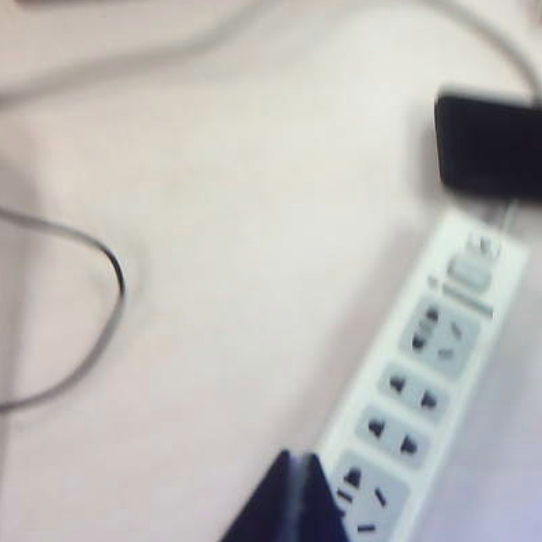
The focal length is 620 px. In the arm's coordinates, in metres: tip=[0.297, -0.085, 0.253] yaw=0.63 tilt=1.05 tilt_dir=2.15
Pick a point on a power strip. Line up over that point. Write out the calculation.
Power strip: pixel (422, 393)
Going straight down, the gripper lands: below the image
Error right in the image ≈ 0.059 m
Error up in the image ≈ 0.066 m
Image right, in the arm's axes = (cos(yaw), sin(yaw)) = (cos(0.63), sin(0.63)) = (0.808, 0.589)
Image up, in the arm's axes = (-sin(yaw), cos(yaw)) = (-0.589, 0.808)
Move = error right × image right + error up × image up = 0.059 × (0.808, 0.589) + 0.066 × (-0.589, 0.808) = (0.009, 0.088) m
New position = tip + move = (0.297, -0.085) + (0.009, 0.088) = (0.306, 0.003) m
Distance to move = √(0.009² + 0.088²) = 0.088 m
Lined up already (within 0.02 m)? 0.088 ≥ 0.02, so no
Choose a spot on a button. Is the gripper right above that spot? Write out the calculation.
Button: pixel (464, 279)
Going straight down, the gripper lands: below the image
Error right in the image ≈ 0.084 m
Error up in the image ≈ 0.127 m
Image right, in the arm's axes = (cos(yaw), sin(yaw)) = (cos(0.63), sin(0.63)) = (0.808, 0.589)
Image up, in the arm's axes = (-sin(yaw), cos(yaw)) = (-0.589, 0.808)
Move = error right × image right + error up × image up = 0.084 × (0.808, 0.589) + 0.127 × (-0.589, 0.808) = (-0.007, 0.152) m
New position = tip + move = (0.297, -0.085) + (-0.007, 0.152) = (0.290, 0.067) m
Distance to move = √((-0.007)² + 0.152²) = 0.152 m
Lined up (within 0.02 m)? 0.152 ≥ 0.02, so no
